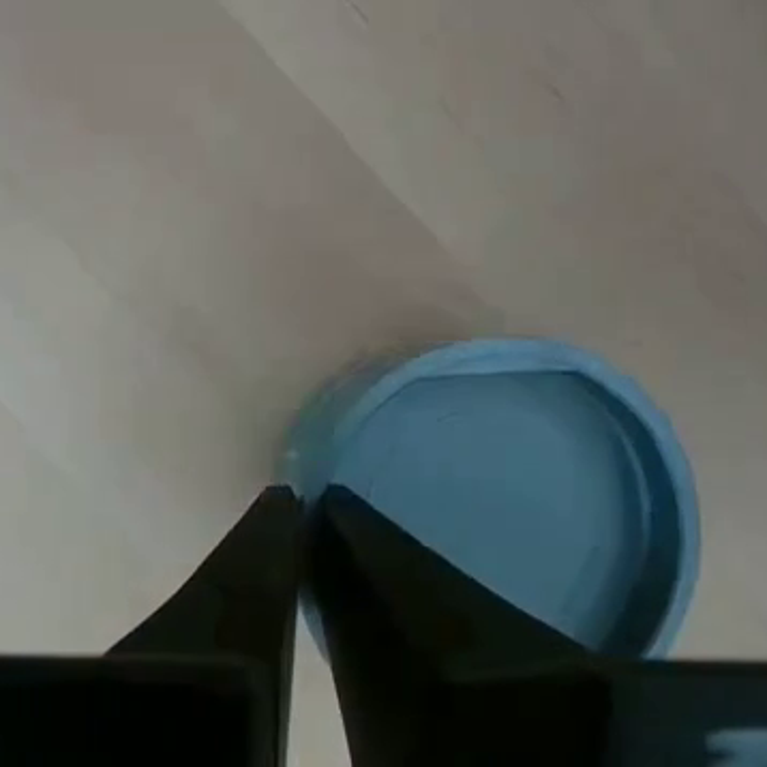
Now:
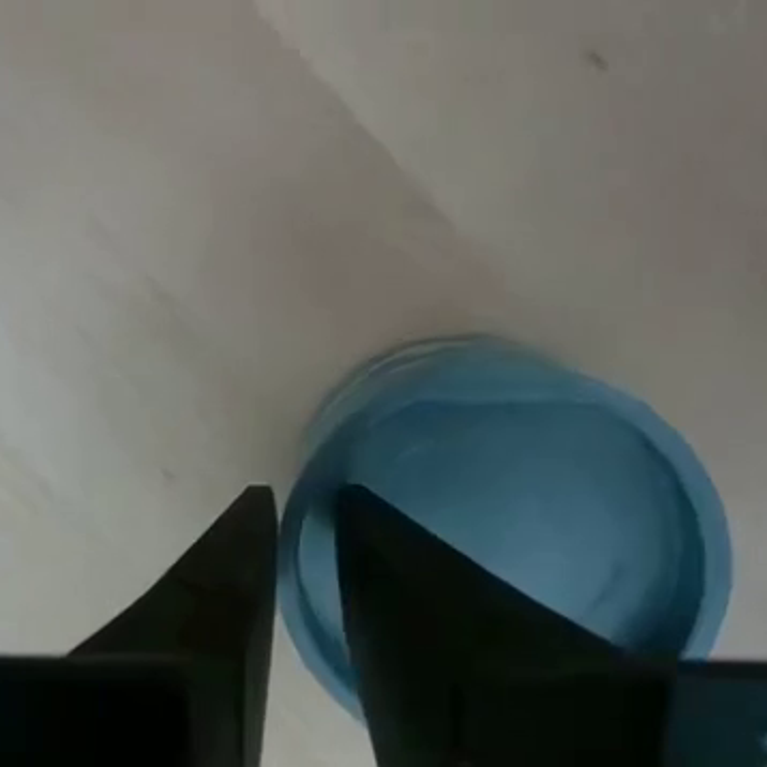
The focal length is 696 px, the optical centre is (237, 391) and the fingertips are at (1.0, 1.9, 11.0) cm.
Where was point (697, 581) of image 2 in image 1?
[672, 564]
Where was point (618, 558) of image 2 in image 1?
[594, 541]
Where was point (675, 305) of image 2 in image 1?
[632, 320]
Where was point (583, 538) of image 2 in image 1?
[559, 523]
